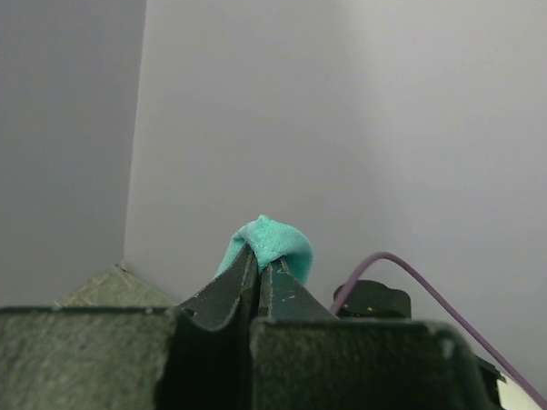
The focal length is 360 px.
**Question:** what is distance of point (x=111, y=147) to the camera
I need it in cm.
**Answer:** 73.7 cm.

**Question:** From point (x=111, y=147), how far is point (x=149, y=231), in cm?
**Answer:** Estimated: 22.1 cm.

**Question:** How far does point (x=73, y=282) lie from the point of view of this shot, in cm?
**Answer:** Its depth is about 80.2 cm.

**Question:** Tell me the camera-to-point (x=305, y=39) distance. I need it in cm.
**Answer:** 57.6 cm, roughly.

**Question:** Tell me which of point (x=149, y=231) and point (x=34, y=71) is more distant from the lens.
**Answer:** It's point (x=149, y=231).

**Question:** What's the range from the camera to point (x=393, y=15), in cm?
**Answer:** Roughly 51.9 cm from the viewpoint.

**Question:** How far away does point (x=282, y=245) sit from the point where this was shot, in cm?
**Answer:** The camera is 12.5 cm from point (x=282, y=245).

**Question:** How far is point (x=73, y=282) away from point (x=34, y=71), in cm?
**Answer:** Estimated: 46.8 cm.

